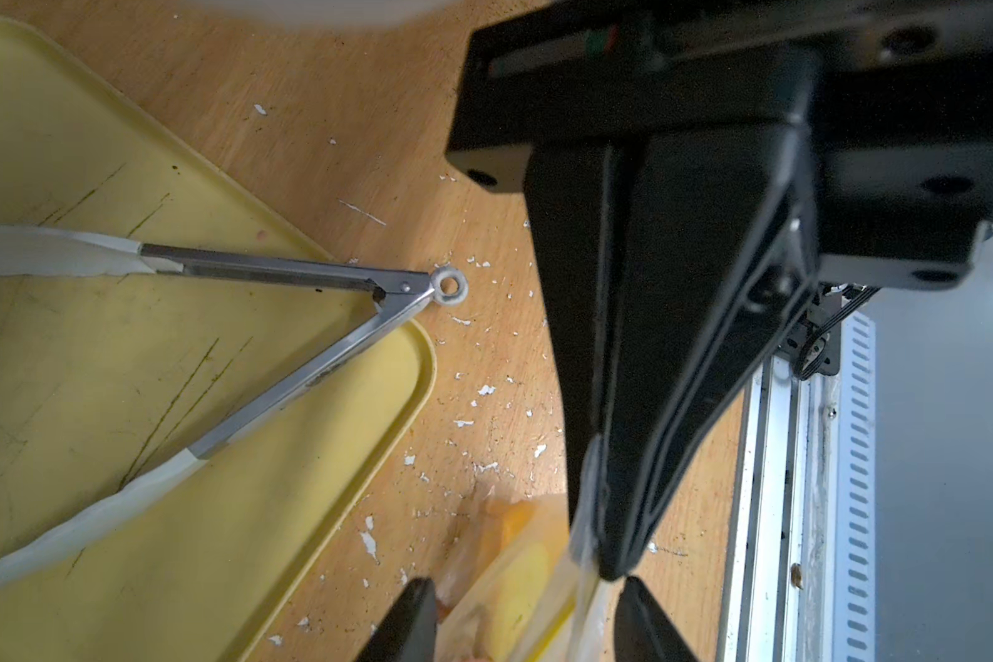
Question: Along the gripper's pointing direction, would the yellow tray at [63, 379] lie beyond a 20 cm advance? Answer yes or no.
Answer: No

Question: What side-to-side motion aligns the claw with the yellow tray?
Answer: Left by 21.8 cm

